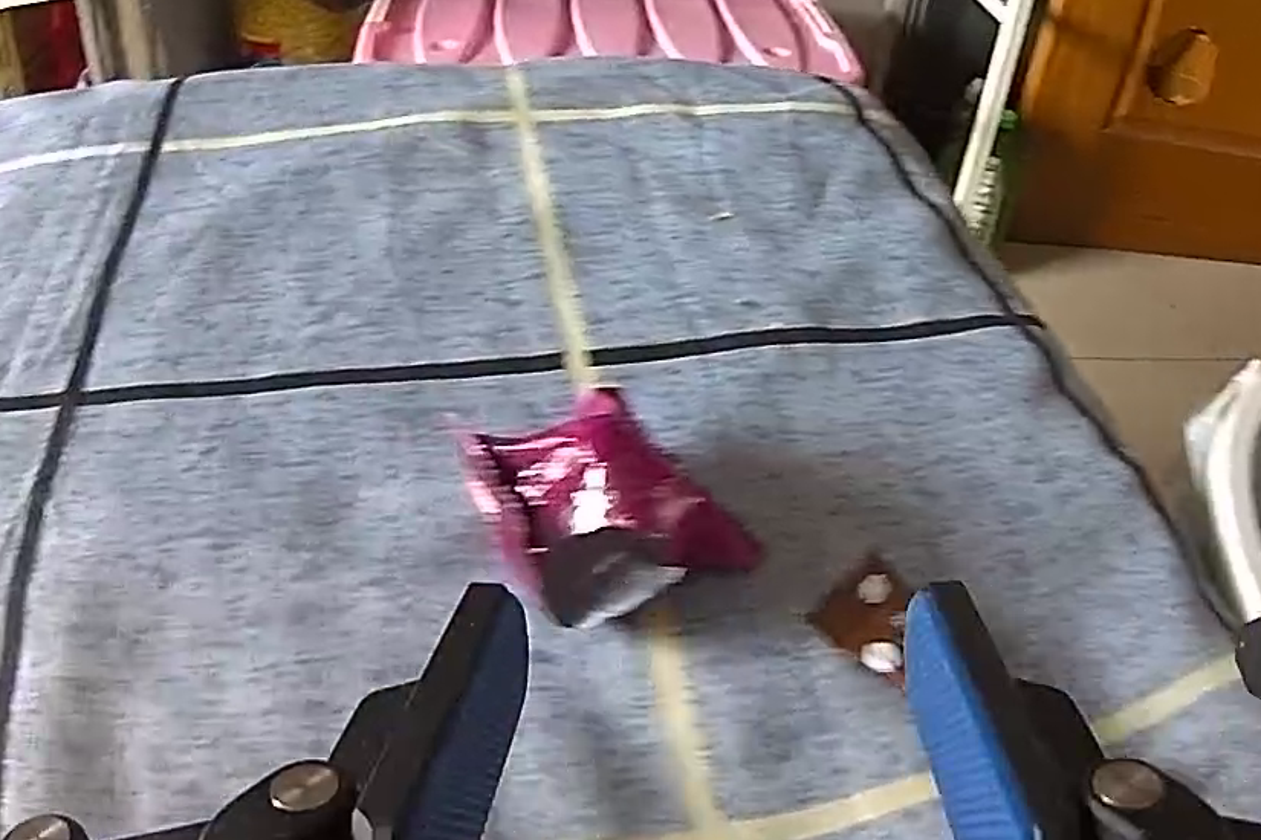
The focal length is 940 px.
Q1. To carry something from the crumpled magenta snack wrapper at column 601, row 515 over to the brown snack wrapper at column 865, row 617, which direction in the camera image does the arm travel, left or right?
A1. Right

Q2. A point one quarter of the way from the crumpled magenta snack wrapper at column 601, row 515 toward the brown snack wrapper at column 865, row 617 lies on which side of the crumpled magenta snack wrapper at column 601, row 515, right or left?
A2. Right

